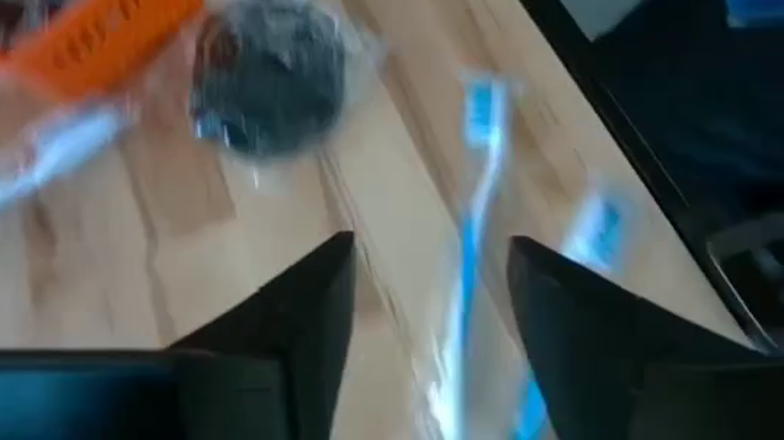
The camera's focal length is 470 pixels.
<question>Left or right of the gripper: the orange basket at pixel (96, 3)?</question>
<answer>That's left.</answer>
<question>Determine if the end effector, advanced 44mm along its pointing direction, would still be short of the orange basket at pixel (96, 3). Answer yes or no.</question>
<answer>yes</answer>
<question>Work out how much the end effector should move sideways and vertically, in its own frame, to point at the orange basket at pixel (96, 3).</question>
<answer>It's 129mm left and 59mm up.</answer>
